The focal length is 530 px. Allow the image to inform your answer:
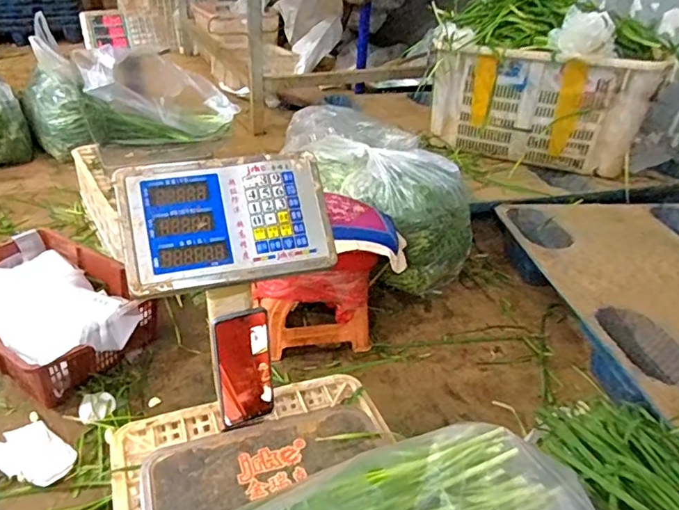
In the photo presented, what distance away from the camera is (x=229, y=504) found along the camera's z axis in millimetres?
575

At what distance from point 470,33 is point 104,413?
137.7cm

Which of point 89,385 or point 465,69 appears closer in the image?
point 89,385

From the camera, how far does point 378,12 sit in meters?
2.63

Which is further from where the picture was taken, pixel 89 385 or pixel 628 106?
pixel 628 106

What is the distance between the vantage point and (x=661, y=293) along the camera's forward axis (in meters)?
1.15

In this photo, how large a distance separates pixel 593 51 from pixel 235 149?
1.29 meters

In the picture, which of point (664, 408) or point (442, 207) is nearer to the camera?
point (664, 408)

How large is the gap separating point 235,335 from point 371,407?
10.39 inches

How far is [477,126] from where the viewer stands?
1.65 metres

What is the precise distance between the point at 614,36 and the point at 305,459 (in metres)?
1.37

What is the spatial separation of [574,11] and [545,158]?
38.4 centimetres

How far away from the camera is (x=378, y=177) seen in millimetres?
1199

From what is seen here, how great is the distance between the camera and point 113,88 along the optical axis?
1173mm

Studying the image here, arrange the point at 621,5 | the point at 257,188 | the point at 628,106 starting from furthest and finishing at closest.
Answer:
the point at 621,5 > the point at 628,106 > the point at 257,188

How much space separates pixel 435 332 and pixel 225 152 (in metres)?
1.21

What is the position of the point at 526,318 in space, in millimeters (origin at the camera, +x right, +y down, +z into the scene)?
(423, 147, 1272)

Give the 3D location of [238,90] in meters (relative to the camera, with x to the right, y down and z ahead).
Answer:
(-0.479, -0.766, 2.455)

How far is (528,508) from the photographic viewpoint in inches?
18.20

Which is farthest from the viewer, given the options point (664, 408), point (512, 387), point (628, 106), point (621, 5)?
point (621, 5)

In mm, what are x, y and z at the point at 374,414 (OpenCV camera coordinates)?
(50, 241, 807)

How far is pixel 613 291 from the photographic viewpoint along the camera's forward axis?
1.15 meters

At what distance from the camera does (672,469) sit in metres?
0.64
